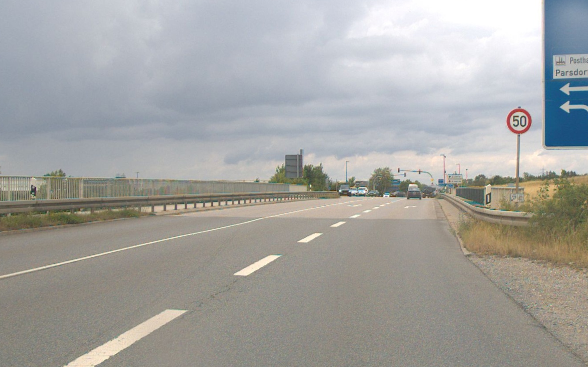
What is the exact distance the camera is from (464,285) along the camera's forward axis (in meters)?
10.1

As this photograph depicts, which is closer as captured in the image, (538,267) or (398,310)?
(398,310)

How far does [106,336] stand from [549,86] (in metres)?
12.6

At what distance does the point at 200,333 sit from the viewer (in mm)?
6931

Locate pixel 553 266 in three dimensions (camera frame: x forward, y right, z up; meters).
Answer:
(11.68, 4.32, -1.32)

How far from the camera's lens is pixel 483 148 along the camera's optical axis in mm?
16542

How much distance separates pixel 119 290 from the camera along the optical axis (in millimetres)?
9439

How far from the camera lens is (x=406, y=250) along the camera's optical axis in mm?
14905

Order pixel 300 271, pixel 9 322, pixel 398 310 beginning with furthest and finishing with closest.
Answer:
pixel 300 271
pixel 398 310
pixel 9 322

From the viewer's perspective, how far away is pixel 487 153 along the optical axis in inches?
649

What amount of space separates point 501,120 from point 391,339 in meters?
10.9

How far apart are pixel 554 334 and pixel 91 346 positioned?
14.2 ft

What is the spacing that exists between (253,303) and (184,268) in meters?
3.49

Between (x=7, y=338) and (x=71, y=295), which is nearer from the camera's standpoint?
(x=7, y=338)

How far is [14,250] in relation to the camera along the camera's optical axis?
47.7 feet

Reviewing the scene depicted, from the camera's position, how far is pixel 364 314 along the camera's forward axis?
7.78m

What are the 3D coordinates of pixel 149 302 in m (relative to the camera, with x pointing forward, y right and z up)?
(8.69, -1.71, -1.34)

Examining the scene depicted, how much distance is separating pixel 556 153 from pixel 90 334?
12626 mm

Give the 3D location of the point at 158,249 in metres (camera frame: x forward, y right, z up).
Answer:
(14.84, -2.74, -1.28)

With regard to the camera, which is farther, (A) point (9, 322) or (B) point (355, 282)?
(B) point (355, 282)

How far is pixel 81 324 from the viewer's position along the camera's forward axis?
7.41 metres

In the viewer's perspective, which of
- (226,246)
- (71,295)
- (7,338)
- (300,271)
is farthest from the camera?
(226,246)

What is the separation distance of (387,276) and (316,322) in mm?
3919
